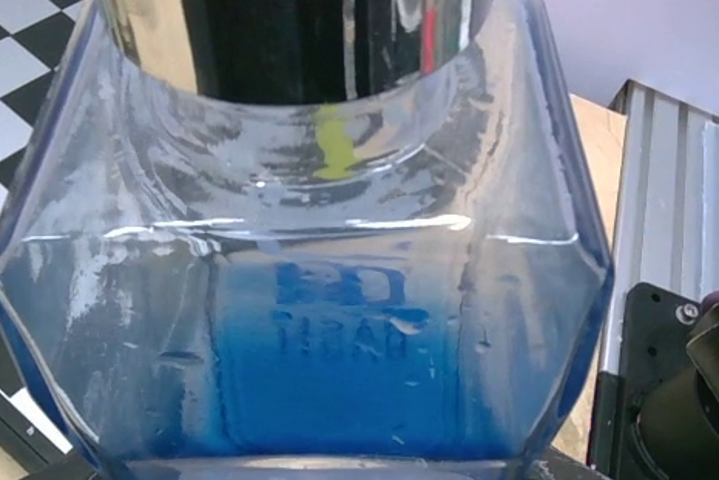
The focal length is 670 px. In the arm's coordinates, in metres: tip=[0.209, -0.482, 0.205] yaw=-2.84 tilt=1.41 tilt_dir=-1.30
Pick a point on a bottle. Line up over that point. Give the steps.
Bottle: pixel (298, 263)
Where the gripper would land: (329, 412)
Error right in the image: about -0.017 m
Error up in the image: about -0.023 m (measured parallel to the ground, though from here the point appears above the landing spot)
Image right, in the arm's axes = (cos(yaw), sin(yaw)) = (cos(-2.84), sin(-2.84)) = (-0.955, -0.297)
Image up, in the arm's axes = (-sin(yaw), cos(yaw)) = (0.297, -0.955)
Move = error right * image right + error up * image up = -0.017 * (-0.955, -0.297) + (-0.023) * (0.297, -0.955) = (0.009, 0.027) m
New position = tip + move = (0.209, -0.482) + (0.009, 0.027) = (0.218, -0.455) m
Length of the move = sqrt(0.009^2 + 0.027^2) = 0.028 m
Lined up already (within 0.02 m)? 0.028 >= 0.02, so no
